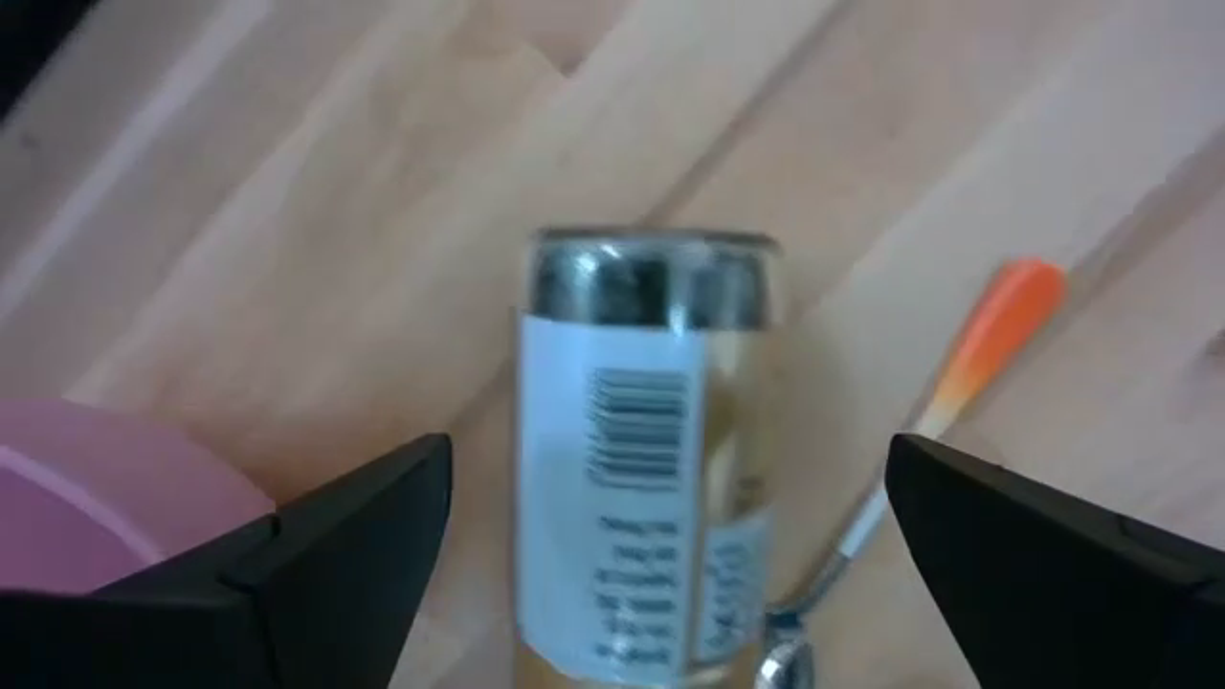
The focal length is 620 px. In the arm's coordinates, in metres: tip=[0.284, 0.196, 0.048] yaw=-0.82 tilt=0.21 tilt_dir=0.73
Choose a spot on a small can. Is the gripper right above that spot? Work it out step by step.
Small can: pixel (649, 475)
Going straight down, the gripper lands at: (674, 455)
Error right in the picture ≈ -0.003 m
Error up in the picture ≈ -0.004 m
Picture right, in the arm's axes = (cos(yaw), sin(yaw)) = (cos(-0.82), sin(-0.82)) = (0.682, -0.731)
Picture up, in the arm's axes = (-sin(yaw), cos(yaw)) = (0.731, 0.682)
Move = error right · picture right + error up · picture up = -0.003 · (0.682, -0.731) + (-0.004) · (0.731, 0.682) = (-0.005, -0.001) m
Target = tip + move = (0.284, 0.196) + (-0.005, -0.001) = (0.279, 0.195) m
Length of the move = √((-0.005)² + (-0.001)²) = 0.005 m
Lined up (within 0.02 m)? 0.005 < 0.02, so yes
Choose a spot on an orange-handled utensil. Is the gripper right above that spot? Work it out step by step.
Orange-handled utensil: pixel (967, 379)
Going straight down, the gripper lands at: (674, 455)
Error right in the picture ≈ 0.085 m
Error up in the picture ≈ 0.003 m
Picture right, in the arm's axes = (cos(yaw), sin(yaw)) = (cos(-0.82), sin(-0.82)) = (0.682, -0.731)
Picture up, in the arm's axes = (-sin(yaw), cos(yaw)) = (0.731, 0.682)
Move = error right · picture right + error up · picture up = 0.085 · (0.682, -0.731) + 0.003 · (0.731, 0.682) = (0.060, -0.060) m
Target = tip + move = (0.284, 0.196) + (0.060, -0.060) = (0.344, 0.136) m
Length of the move = √(0.060² + (-0.060)²) = 0.085 m
Lined up (within 0.02 m)? 0.085 ≥ 0.02, so no
